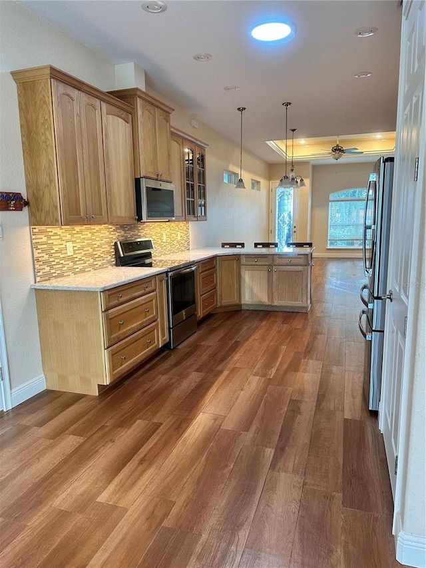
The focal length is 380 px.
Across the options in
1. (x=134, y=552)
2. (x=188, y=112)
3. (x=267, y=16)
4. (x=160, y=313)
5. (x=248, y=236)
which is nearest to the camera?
(x=134, y=552)

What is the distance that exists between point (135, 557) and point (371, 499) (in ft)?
3.71

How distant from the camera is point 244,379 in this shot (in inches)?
130

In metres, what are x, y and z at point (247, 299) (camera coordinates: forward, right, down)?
(5.65, 0.52, 0.24)

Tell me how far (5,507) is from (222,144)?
6.32m

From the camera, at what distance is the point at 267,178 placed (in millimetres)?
11180

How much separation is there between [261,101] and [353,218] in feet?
25.6

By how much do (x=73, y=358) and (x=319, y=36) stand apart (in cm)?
336

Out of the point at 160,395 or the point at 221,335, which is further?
the point at 221,335

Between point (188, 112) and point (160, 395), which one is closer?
point (160, 395)

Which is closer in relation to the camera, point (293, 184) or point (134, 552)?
point (134, 552)

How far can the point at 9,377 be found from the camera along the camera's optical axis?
2.84 meters

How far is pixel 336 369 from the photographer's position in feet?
11.4

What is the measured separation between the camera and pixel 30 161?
283 cm

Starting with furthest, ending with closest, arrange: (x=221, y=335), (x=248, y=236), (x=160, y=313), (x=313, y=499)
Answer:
(x=248, y=236) > (x=221, y=335) > (x=160, y=313) > (x=313, y=499)

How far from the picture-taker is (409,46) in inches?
77.2

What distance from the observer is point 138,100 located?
3.67 m

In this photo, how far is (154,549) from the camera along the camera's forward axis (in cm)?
162

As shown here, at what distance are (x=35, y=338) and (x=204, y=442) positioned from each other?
1.63 m

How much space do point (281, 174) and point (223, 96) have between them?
6804 mm

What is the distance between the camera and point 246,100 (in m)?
4.93

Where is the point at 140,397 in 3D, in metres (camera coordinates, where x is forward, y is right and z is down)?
(3.01, -0.57, 0.89)

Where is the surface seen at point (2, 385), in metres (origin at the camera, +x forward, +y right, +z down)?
(2.79, -1.53, 0.74)
